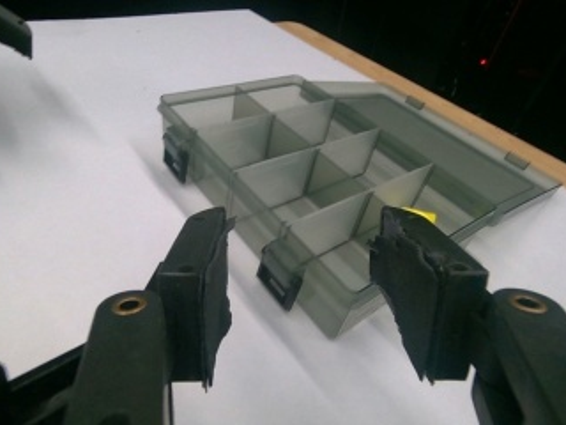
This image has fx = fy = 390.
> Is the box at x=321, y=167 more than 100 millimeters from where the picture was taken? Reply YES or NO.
YES.
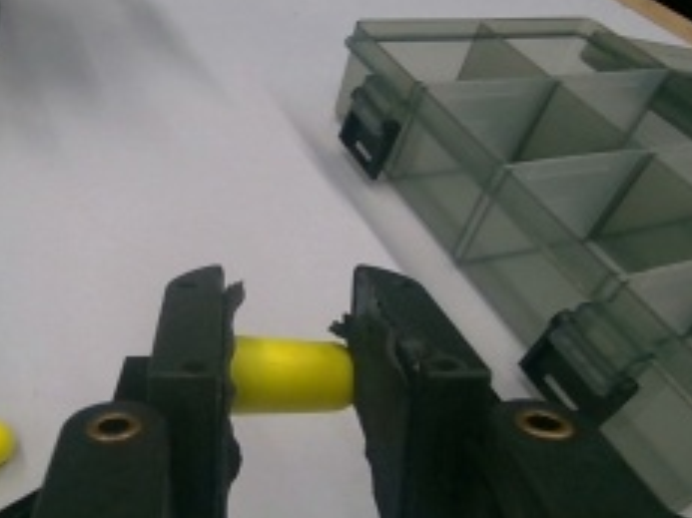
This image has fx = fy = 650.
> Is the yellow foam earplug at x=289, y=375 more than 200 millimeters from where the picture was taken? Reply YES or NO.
NO.
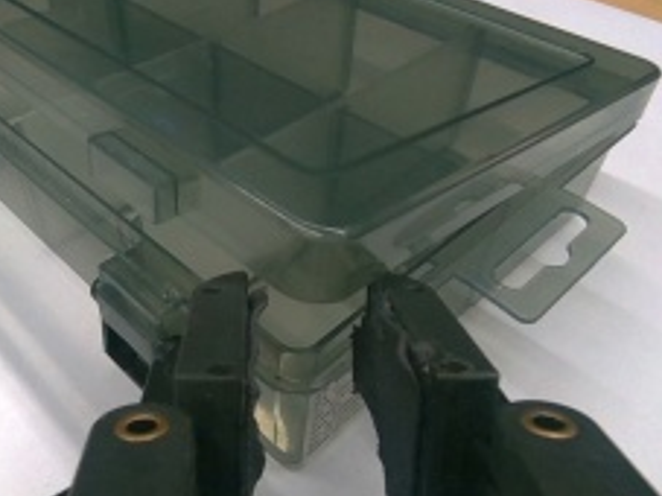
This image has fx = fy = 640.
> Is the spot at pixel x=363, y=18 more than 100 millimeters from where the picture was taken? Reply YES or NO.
YES.
